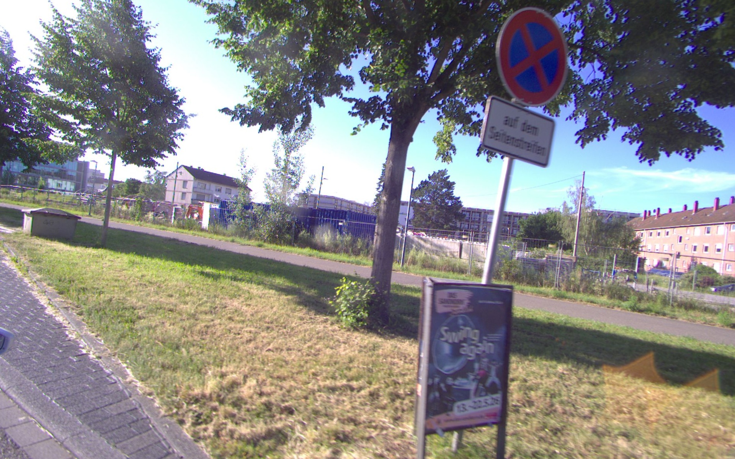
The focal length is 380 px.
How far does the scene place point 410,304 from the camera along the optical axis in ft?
30.2

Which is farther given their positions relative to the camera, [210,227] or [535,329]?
[210,227]

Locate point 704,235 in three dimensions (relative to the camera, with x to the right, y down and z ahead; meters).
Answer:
(53.16, -0.66, 59.95)

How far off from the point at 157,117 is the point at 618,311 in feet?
50.8

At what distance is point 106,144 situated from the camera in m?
10.6

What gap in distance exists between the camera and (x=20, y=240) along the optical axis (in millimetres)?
10745

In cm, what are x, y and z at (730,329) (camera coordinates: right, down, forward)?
(1048, 251, 1096)

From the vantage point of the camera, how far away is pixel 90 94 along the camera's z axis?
1044 cm

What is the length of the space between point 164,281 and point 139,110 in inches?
275

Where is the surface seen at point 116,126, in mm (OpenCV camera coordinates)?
(-7761, -3353, 11588)

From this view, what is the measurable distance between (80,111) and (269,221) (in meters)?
12.8

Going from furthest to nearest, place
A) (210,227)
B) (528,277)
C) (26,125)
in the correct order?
1. (210,227)
2. (26,125)
3. (528,277)

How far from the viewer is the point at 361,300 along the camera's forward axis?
6671 mm

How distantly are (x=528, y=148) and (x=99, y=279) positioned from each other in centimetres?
768

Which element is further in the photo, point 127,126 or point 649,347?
point 127,126

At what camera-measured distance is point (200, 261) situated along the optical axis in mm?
11789

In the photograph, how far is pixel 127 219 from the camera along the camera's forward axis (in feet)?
103

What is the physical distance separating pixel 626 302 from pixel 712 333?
3.16m

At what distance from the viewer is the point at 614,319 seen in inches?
414

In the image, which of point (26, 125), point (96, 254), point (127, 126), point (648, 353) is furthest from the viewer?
point (26, 125)

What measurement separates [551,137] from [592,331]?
23.0ft

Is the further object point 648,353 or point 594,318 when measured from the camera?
point 594,318

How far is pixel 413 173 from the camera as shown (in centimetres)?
1700
